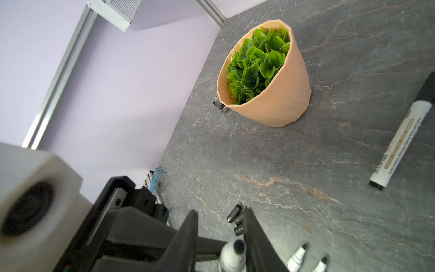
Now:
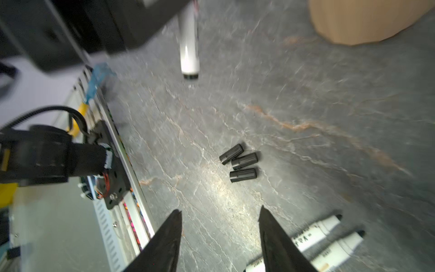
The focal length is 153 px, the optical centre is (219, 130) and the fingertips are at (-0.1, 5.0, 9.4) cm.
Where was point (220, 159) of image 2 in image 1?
[227, 219]
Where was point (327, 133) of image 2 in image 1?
[285, 184]
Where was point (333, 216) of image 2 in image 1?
[300, 247]
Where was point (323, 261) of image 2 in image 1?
out of view
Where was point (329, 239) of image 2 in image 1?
[305, 269]
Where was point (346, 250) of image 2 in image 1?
out of view
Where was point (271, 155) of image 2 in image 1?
[258, 208]
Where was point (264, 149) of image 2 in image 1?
[253, 205]
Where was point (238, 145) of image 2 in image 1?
[236, 206]
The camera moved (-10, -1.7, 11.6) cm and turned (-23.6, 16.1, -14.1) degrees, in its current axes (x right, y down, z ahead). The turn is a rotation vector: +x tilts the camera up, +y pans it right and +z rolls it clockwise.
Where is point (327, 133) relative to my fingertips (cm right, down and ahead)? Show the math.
Match in image 1: (285, 184)
Lens distortion: small
Without the rotation = (285, 184) rotated by (23.6, -16.1, 14.1) degrees = (230, 125)
Parallax in x = 230 − 327 = -97 px
Pixels from centre = 230 − 219 = 11 px
Depth = (focal length × move right − pixels from centre × move ahead) ÷ parallax = (153 × (-10) − 11 × 11.6) ÷ (-97) = (-1530 − 127.6) ÷ (-97) = -1657.6 ÷ (-97) = 17.1 cm
Right of the camera = (x − centre x) × depth ÷ focal length = (327 − 219) × 17.1 ÷ 153 = 12.1 cm
Down from the camera = (y − centre y) × depth ÷ focal length = (133 − 130) × 17.1 ÷ 153 = 0.3 cm
From the fingertips = (right, down, depth) − fingertips = (12.1, 0.3, 17.1) − (-0.1, 5.0, 9.4) = (12.2, -4.7, 7.7) cm
Between the fingers? no
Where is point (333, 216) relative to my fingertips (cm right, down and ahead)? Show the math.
Match in image 1: (300, 247)
Lens distortion: small
Without the rotation = (300, 247) rotated by (23.6, -16.1, 14.1) degrees = (225, 170)
Parallax in x = 225 − 333 = -108 px
Pixels from centre = 225 − 219 = 6 px
Depth = (focal length × move right − pixels from centre × move ahead) ÷ parallax = (153 × (-10) − 6 × 11.6) ÷ (-108) = (-1530 − 69.6) ÷ (-108) = -1599.6 ÷ (-108) = 14.8 cm
Right of the camera ≈ 11.0 cm
Down from the camera ≈ 7.8 cm
From the fingertips = (right, down, depth) − fingertips = (11.0, 7.8, 14.8) − (-0.1, 5.0, 9.4) = (11.1, 2.8, 5.4) cm
Between the fingers? no
